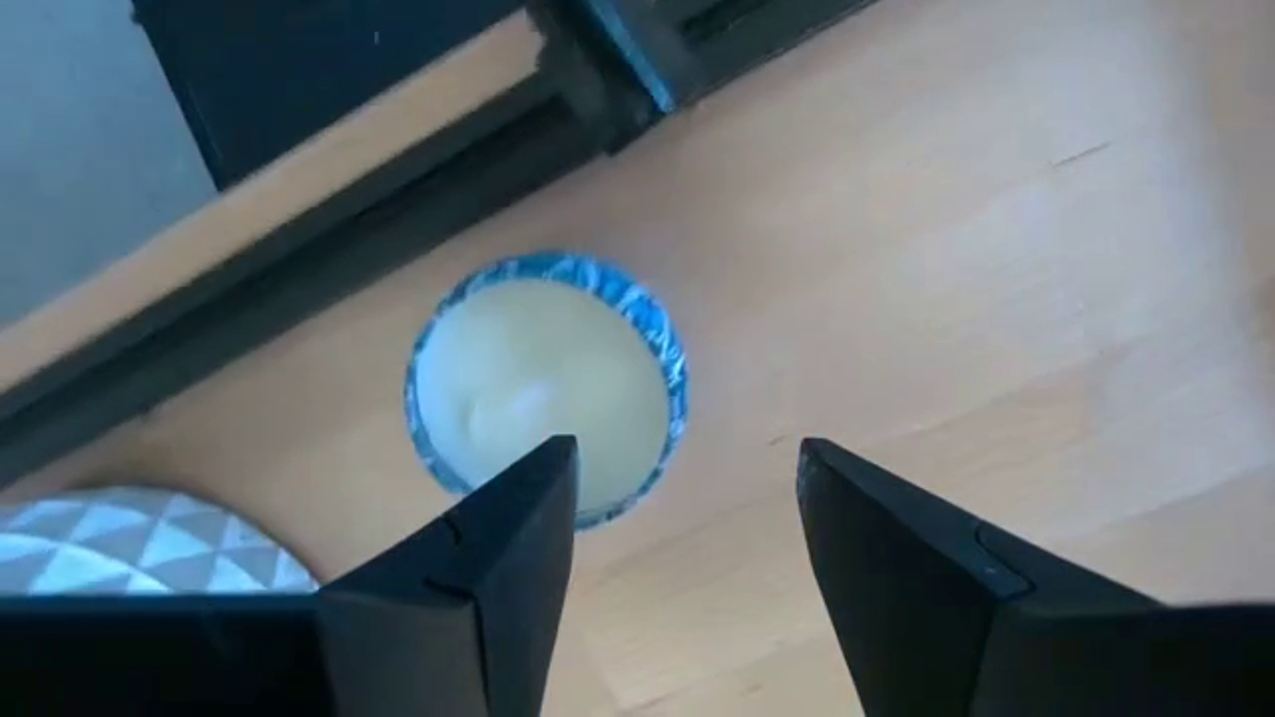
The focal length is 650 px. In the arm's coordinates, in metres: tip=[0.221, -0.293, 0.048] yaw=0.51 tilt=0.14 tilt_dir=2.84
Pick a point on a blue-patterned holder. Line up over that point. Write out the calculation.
Blue-patterned holder: at (572, 269)
Spot straight below the gripper: (698, 367)
Error right in the picture ≈ -0.027 m
Error up in the picture ≈ 0.029 m
Picture right, in the arm's axes = (cos(yaw), sin(yaw)) = (cos(0.51), sin(0.51)) = (0.873, 0.488)
Picture up, in the arm's axes = (-sin(yaw), cos(yaw)) = (-0.488, 0.873)
Move = error right × picture right + error up × picture up = -0.027 × (0.873, 0.488) + 0.029 × (-0.488, 0.873) = (-0.038, 0.012) m
New position = tip + move = (0.221, -0.293) + (-0.038, 0.012) = (0.183, -0.281) m
Length of the move = √((-0.038)² + 0.012²) = 0.040 m
Lined up before the move (within 0.02 m)? 0.040 ≥ 0.02, so no
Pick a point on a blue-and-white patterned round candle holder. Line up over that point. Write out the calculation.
Blue-and-white patterned round candle holder: at (546, 351)
Spot straight below the gripper: (698, 367)
Error right in the picture ≈ -0.033 m
Error up in the picture ≈ 0.011 m
Picture right, in the arm's axes = (cos(yaw), sin(yaw)) = (cos(0.51), sin(0.51)) = (0.873, 0.488)
Picture up, in the arm's axes = (-sin(yaw), cos(yaw)) = (-0.488, 0.873)
Move = error right × picture right + error up × picture up = -0.033 × (0.873, 0.488) + 0.011 × (-0.488, 0.873) = (-0.034, -0.007) m
New position = tip + move = (0.221, -0.293) + (-0.034, -0.007) = (0.187, -0.300) m
Length of the move = √((-0.034)² + (-0.007)²) = 0.035 m
Lined up before the move (within 0.02 m)? 0.035 ≥ 0.02, so no
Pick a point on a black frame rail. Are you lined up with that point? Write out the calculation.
Black frame rail: at (634, 56)
Spot straight below the gripper: (698, 367)
Error right in the picture ≈ -0.015 m
Error up in the picture ≈ 0.070 m
Picture right, in the arm's axes = (cos(yaw), sin(yaw)) = (cos(0.51), sin(0.51)) = (0.873, 0.488)
Picture up, in the arm's axes = (-sin(yaw), cos(yaw)) = (-0.488, 0.873)
Move = error right × picture right + error up × picture up = -0.015 × (0.873, 0.488) + 0.070 × (-0.488, 0.873) = (-0.047, 0.054) m
New position = tip + move = (0.221, -0.293) + (-0.047, 0.054) = (0.174, -0.239) m
Length of the move = √((-0.047)² + 0.054²) = 0.072 m
Lined up (within 0.02 m)? 0.072 ≥ 0.02, so no
